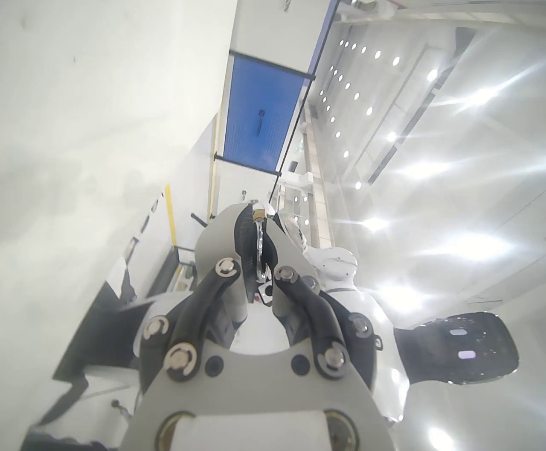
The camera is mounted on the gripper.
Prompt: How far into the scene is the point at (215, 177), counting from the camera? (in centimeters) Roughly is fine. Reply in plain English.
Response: Depth: 376cm.

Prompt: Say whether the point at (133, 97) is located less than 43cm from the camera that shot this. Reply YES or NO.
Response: YES

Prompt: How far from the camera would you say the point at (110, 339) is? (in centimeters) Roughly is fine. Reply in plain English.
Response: Approximately 62cm.

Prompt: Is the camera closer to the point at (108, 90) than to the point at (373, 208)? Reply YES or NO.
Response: YES

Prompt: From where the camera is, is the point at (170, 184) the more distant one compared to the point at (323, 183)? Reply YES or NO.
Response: NO

